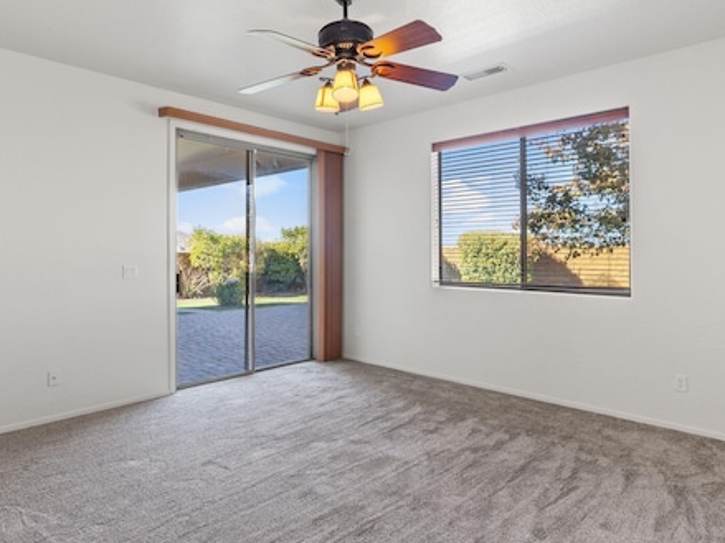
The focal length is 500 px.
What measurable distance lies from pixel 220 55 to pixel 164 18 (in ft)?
1.88

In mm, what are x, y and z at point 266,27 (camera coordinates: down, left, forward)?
(-1507, 591, 3030)

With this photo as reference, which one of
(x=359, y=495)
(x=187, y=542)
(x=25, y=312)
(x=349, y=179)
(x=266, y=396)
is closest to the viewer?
(x=187, y=542)

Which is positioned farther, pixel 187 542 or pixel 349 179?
pixel 349 179

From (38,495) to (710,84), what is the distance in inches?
186

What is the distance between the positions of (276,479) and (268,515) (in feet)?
1.20

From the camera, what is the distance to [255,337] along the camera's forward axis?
5049 millimetres

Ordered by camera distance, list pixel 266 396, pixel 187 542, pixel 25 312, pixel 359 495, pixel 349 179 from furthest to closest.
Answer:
pixel 349 179, pixel 266 396, pixel 25 312, pixel 359 495, pixel 187 542

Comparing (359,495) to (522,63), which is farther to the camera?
(522,63)

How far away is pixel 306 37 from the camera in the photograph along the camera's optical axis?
125 inches

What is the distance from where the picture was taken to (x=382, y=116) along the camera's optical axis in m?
5.13

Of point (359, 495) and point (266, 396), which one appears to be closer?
point (359, 495)

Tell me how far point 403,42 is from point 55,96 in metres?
2.76

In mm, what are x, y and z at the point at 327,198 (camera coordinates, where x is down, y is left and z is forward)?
(-811, 388, 5530)

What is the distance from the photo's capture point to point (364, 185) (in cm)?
556

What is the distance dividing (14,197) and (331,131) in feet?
10.7

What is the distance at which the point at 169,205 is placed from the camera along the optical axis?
4.31 metres

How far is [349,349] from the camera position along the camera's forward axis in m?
5.76

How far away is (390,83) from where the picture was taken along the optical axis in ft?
13.5

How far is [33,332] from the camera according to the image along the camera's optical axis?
3562 mm

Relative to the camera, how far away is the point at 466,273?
4873mm

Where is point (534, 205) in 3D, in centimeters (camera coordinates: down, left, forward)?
(-57, -148, 435)

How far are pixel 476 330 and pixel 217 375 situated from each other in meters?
2.49
